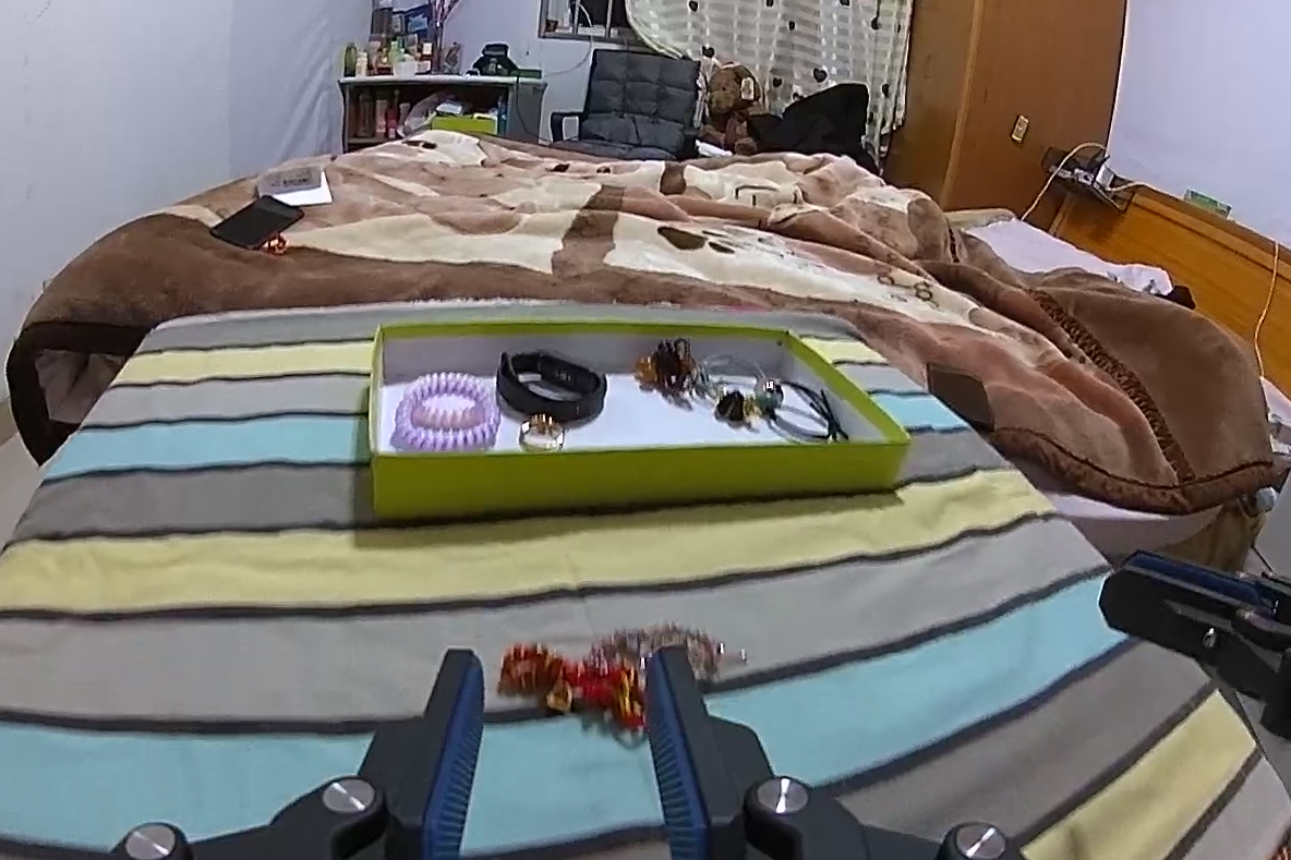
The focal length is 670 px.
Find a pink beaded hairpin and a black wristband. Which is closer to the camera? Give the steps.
Pink beaded hairpin: pixel (446, 412), depth ~ 35.0 cm
Black wristband: pixel (567, 392), depth ~ 39.5 cm
Comparison: 35.0 < 39.5
Answer: pink beaded hairpin
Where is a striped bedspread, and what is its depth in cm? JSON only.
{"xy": [197, 624], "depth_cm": 22.5}
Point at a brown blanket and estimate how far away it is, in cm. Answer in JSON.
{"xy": [1124, 392], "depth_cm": 68.3}
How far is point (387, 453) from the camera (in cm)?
27.0
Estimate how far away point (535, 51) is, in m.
2.396
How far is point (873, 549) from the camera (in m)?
0.301
